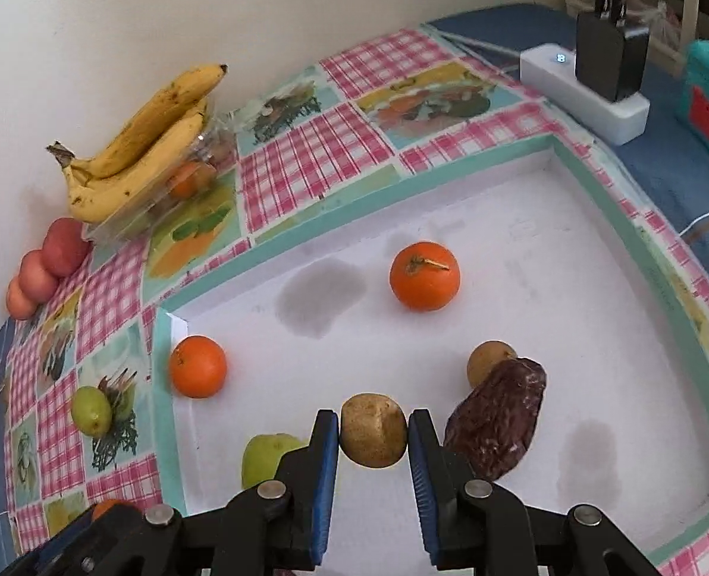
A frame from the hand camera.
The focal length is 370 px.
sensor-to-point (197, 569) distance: 2 inches
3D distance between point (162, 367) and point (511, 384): 8 inches
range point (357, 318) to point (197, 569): 6 inches
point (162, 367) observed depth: 9 inches
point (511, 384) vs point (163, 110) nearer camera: point (511, 384)
